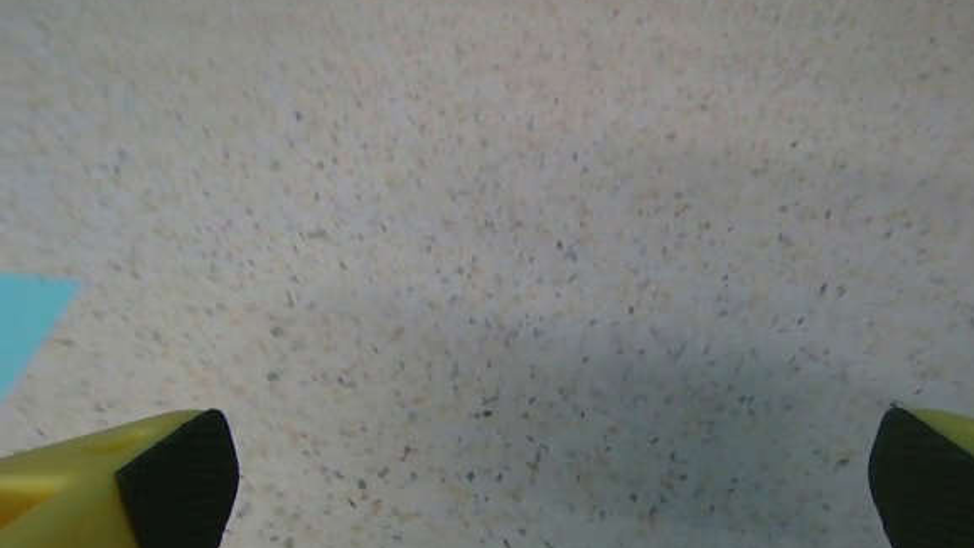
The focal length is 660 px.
In the left-right direction, the blue paper at (31,300) is displaced from the claw by 19 cm to the left.
Depth-wise, along the approach, the blue paper at (31,300) lies in front of the fingers by 13 cm.
